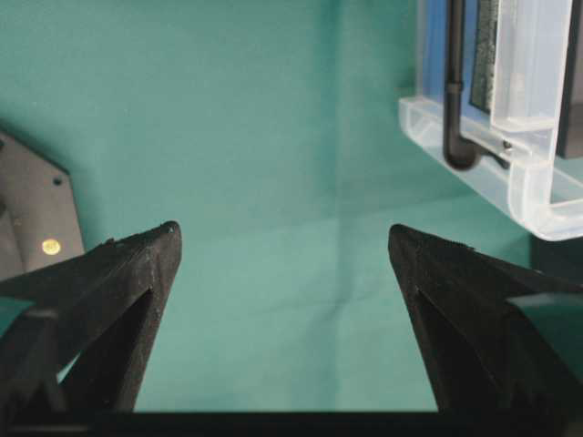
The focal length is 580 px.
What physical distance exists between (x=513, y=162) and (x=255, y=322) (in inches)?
10.06

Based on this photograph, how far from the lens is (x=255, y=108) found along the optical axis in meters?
0.393

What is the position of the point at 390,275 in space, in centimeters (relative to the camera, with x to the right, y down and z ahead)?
(8.8, 5.0, 47.3)

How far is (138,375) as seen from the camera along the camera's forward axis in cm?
13.5

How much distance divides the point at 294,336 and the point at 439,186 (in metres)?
0.168

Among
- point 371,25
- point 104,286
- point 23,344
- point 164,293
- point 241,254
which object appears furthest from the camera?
point 241,254

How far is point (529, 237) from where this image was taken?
489 millimetres

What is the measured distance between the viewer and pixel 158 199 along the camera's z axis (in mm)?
404

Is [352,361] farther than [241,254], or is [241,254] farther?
[352,361]

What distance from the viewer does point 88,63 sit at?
14.12 inches

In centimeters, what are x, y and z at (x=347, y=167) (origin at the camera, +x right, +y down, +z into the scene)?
(4.8, -3.4, 42.5)

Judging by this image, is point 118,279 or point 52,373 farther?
point 118,279

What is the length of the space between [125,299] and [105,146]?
27.8 centimetres

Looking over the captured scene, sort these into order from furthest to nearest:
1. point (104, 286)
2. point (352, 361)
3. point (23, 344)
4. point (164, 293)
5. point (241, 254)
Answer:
1. point (352, 361)
2. point (241, 254)
3. point (164, 293)
4. point (104, 286)
5. point (23, 344)

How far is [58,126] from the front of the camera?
370 mm

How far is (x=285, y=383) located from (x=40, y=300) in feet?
1.373

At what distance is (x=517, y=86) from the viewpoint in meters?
0.252

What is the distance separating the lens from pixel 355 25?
384 mm

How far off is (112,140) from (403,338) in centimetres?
29.3

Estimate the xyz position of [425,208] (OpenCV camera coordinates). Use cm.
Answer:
(11.3, -0.5, 45.5)

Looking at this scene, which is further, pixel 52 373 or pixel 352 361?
pixel 352 361

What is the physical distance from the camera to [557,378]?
8.9 centimetres

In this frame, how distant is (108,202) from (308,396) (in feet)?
0.805
